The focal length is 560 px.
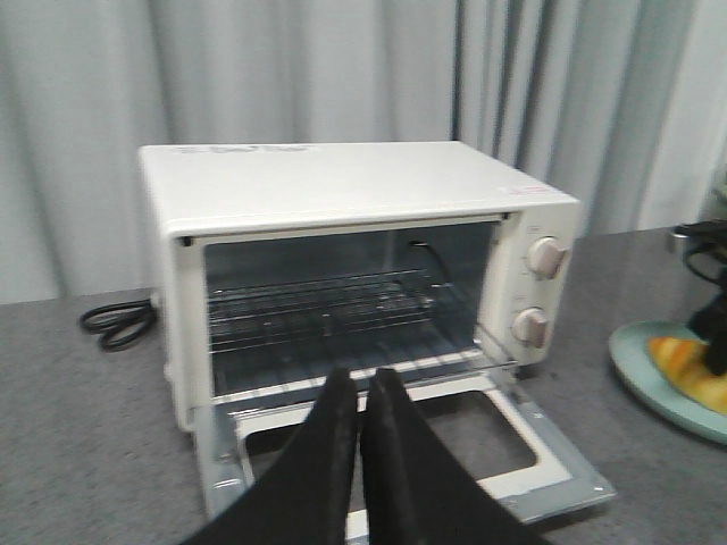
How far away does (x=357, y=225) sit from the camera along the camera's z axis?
0.42 meters

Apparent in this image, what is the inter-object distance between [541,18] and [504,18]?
0.07m

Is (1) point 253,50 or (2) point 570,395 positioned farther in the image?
(1) point 253,50

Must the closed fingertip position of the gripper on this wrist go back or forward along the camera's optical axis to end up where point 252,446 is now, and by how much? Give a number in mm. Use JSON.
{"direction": "forward", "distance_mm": 340}

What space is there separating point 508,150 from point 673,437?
1.522ft

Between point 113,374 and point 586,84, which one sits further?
point 586,84

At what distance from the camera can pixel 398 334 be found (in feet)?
1.87

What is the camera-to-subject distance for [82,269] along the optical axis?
0.66 metres

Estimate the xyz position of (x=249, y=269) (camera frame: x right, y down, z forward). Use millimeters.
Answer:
(-125, 22, 609)

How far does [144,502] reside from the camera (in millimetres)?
413

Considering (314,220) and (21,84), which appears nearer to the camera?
(314,220)

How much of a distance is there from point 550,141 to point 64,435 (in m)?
0.73

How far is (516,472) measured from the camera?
0.42 m

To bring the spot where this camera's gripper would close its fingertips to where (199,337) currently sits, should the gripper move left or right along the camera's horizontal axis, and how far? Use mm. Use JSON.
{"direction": "left", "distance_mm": 120}

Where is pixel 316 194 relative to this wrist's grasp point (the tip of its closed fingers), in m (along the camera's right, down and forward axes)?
(-0.038, -0.077, 0.331)

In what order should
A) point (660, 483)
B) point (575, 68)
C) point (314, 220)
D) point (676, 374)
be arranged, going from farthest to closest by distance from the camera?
1. point (575, 68)
2. point (676, 374)
3. point (660, 483)
4. point (314, 220)

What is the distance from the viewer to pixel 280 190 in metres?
0.45

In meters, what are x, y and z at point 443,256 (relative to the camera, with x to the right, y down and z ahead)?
(0.085, 0.007, 0.595)

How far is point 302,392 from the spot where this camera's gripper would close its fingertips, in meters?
0.37

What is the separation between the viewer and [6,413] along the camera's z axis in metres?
0.48

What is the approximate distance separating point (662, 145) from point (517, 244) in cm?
64.8

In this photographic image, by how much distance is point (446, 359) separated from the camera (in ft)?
1.72

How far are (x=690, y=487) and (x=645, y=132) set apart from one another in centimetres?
66.2

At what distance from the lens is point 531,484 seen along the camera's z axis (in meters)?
0.41

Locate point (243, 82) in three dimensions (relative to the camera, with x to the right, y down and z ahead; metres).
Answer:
(-0.138, -0.192, 0.644)

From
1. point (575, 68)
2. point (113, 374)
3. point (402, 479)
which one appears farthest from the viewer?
point (575, 68)

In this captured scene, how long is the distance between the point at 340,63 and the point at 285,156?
0.19 meters
